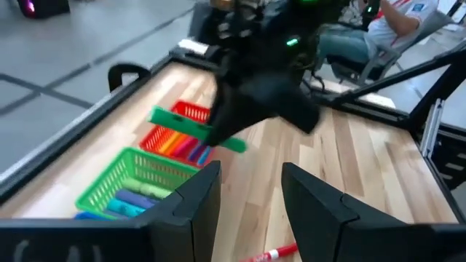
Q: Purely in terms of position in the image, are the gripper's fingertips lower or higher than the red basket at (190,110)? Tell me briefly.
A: The gripper's fingertips are lower in the image.
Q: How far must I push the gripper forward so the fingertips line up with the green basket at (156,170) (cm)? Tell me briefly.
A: Around 23.2 cm forward.
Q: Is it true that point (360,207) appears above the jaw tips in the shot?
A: No.
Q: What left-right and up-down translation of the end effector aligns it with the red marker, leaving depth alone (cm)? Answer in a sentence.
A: Translate 6.2 cm to the right and 22.3 cm down.
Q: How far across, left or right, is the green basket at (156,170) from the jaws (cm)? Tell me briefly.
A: About 13.4 cm to the left, I think.
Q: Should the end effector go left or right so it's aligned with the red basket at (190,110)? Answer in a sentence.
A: I'm going with left.
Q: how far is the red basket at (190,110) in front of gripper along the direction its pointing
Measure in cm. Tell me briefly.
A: Roughly 37.3 cm.
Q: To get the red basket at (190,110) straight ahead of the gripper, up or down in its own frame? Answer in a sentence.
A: To aim directly at the red basket at (190,110), the end effector must shift, in its own frame, down.
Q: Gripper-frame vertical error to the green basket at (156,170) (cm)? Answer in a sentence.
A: The up/down offset of the green basket at (156,170) from the tool axis, in the gripper's own frame, is 12.7 cm down.
